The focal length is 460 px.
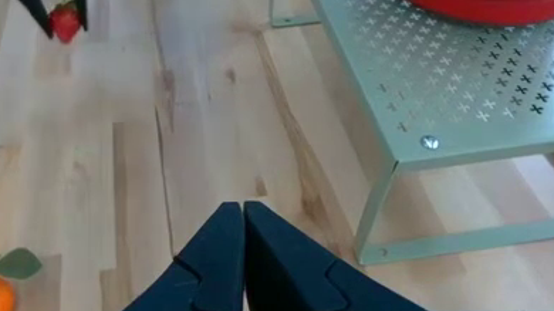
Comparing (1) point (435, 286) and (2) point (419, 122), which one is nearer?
(2) point (419, 122)

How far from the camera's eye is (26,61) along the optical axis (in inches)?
18.98

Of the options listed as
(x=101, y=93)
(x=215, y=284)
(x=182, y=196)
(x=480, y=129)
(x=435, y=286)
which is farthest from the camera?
(x=101, y=93)

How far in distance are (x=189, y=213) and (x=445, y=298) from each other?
0.20 metres

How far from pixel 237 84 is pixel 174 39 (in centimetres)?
10.6

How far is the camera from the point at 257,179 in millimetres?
410

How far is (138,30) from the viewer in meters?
0.53

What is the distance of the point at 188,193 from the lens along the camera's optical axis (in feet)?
1.30

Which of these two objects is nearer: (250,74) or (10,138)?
(10,138)

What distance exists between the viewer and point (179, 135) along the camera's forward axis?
1.421 ft

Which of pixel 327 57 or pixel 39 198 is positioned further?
pixel 327 57

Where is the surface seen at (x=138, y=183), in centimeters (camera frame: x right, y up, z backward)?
(-12.3, -2.5, -39.7)

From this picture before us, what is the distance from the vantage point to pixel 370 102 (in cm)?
28.8

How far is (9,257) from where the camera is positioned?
0.33 metres

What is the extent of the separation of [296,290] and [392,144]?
0.21m

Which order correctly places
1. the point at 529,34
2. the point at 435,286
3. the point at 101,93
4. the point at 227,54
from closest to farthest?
1. the point at 529,34
2. the point at 435,286
3. the point at 101,93
4. the point at 227,54

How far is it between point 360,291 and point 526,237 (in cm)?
38.0

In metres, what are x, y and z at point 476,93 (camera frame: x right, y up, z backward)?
(0.118, 0.038, -0.298)

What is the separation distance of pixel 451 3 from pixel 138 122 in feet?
0.93

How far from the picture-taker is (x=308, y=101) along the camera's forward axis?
47.2 centimetres

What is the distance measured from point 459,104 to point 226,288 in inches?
10.13

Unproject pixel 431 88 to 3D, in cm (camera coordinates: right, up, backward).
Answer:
(9.2, 4.1, -29.9)

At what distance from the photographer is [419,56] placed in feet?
1.04
